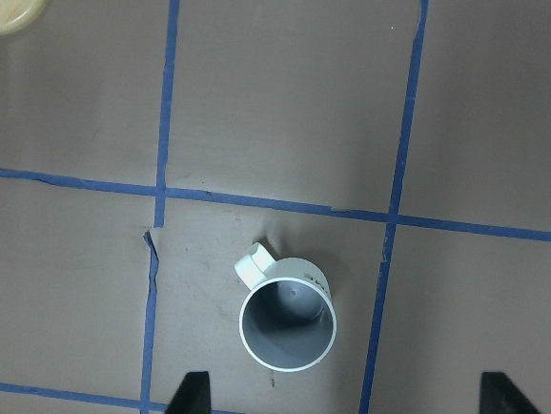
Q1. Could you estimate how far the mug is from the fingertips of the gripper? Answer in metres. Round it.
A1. roughly 0.32 m

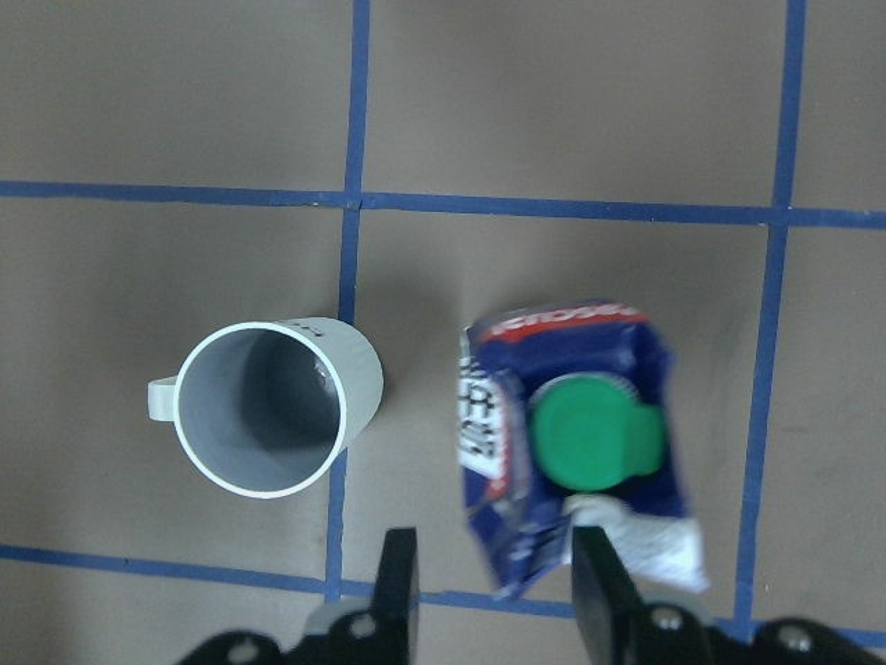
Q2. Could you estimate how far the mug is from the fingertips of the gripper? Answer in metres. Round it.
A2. roughly 0.26 m

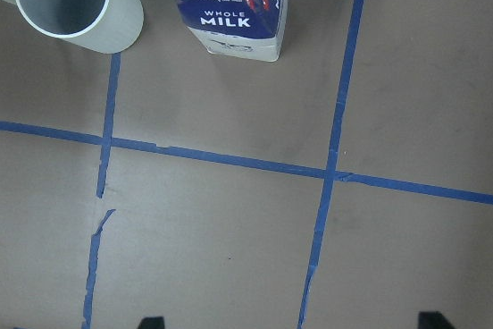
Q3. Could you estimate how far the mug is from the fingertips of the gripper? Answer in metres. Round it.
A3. roughly 0.41 m

